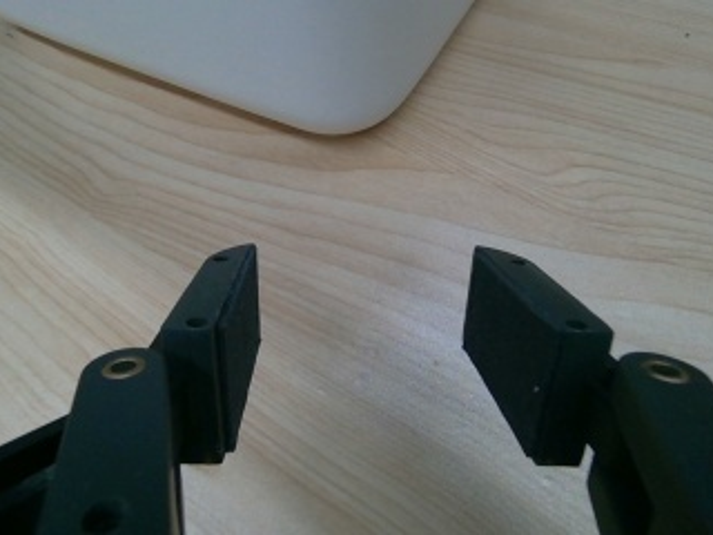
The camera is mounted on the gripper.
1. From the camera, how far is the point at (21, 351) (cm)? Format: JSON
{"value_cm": 16.1}
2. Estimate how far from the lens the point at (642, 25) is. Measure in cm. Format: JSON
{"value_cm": 22.5}
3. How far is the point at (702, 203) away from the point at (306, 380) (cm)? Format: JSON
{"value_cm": 15.3}
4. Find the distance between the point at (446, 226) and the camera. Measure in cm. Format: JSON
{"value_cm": 17.9}
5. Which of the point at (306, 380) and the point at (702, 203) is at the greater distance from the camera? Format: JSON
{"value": "point at (702, 203)"}
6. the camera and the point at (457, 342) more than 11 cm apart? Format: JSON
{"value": true}
